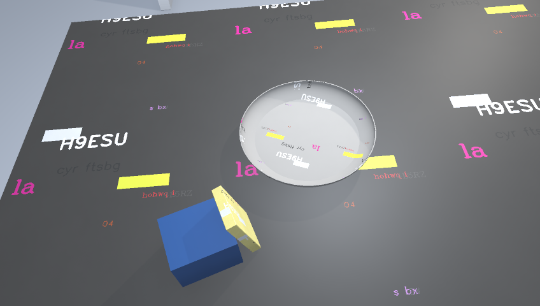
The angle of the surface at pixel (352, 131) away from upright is 90°.
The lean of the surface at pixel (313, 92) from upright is 54°.
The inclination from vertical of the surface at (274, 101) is 56°.
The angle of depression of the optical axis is 54°.
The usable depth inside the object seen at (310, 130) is 2.0 centimeters.
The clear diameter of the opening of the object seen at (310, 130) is 18.1 centimeters.
